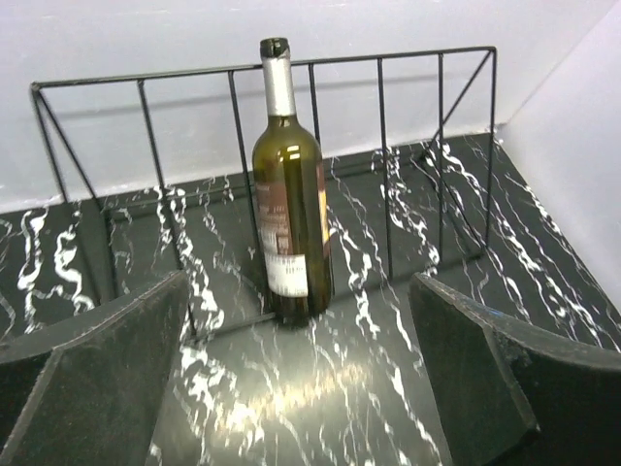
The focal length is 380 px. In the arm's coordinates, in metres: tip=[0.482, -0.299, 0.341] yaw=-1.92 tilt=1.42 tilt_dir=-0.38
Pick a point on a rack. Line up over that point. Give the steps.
Rack: at (98, 82)
Spot straight below the gripper: (242, 400)
Error right in the image: about -0.160 m
Error up in the image: about 0.227 m
Image right, in the arm's axes = (cos(yaw), sin(yaw)) = (cos(-1.92), sin(-1.92)) = (-0.342, -0.940)
Image up, in the arm's axes = (-sin(yaw), cos(yaw)) = (0.940, -0.342)
Move = error right * image right + error up * image up = -0.160 * (-0.342, -0.940) + 0.227 * (0.940, -0.342) = (0.268, 0.073) m
New position = tip + move = (0.482, -0.299) + (0.268, 0.073) = (0.750, -0.226) m
Length of the move = sqrt(0.268^2 + 0.073^2) = 0.278 m
Lined up before the move (within 0.02 m)? 0.278 >= 0.02, so no
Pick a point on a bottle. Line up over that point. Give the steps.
Bottle: at (289, 186)
Spot straight below the gripper: (242, 400)
Error right in the image: about 0.021 m
Error up in the image: about 0.174 m
Image right, in the arm's axes = (cos(yaw), sin(yaw)) = (cos(-1.92), sin(-1.92)) = (-0.342, -0.940)
Image up, in the arm's axes = (-sin(yaw), cos(yaw)) = (0.940, -0.342)
Move = error right * image right + error up * image up = 0.021 * (-0.342, -0.940) + 0.174 * (0.940, -0.342) = (0.156, -0.079) m
New position = tip + move = (0.482, -0.299) + (0.156, -0.079) = (0.638, -0.378) m
Length of the move = sqrt(0.156^2 + (-0.079)^2) = 0.175 m
Lined up before the move (within 0.02 m)? 0.175 >= 0.02, so no
